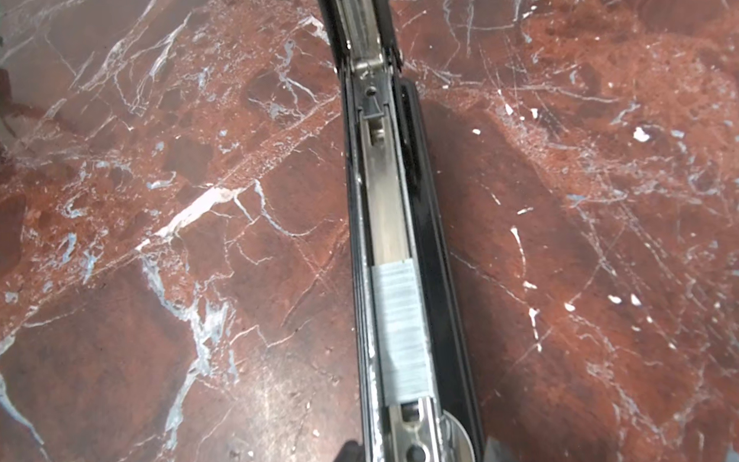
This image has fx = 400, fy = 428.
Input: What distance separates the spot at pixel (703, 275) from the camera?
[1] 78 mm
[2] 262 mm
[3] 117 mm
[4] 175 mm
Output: 3
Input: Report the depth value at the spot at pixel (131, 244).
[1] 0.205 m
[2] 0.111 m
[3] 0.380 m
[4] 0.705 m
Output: 1
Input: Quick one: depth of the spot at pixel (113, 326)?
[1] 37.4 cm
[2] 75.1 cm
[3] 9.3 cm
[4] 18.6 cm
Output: 4
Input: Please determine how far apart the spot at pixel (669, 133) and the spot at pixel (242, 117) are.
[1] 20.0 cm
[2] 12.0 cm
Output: 1
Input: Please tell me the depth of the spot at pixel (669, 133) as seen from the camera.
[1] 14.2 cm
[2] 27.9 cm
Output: 1
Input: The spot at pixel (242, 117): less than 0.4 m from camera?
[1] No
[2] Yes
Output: 2
